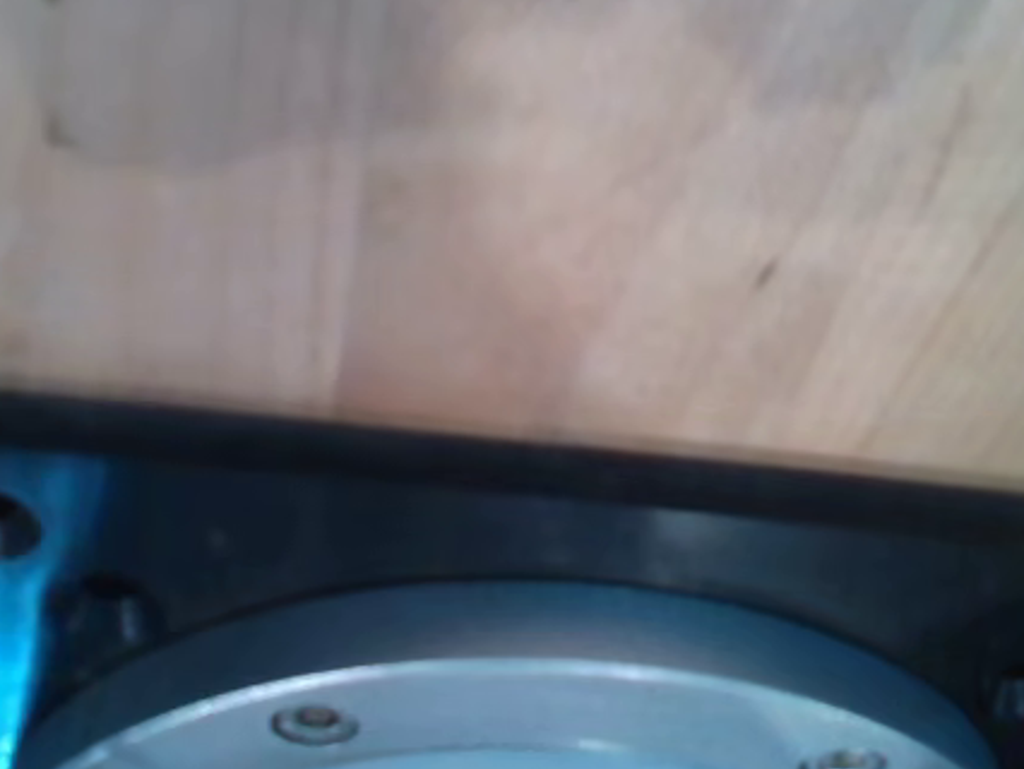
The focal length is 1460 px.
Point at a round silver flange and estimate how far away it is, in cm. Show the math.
Location: (508, 683)
Edge pixels: (99, 683), (921, 683)
Span in the image = 921 - 99 = 822 px
Physical span ≈ 8.3 cm
Distance from the camera = focal length * physical span / span in the image = 1460 * 8.3 / 822 = 14.7 cm
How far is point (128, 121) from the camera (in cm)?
11.4
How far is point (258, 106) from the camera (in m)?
0.112
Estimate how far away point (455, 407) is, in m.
0.136
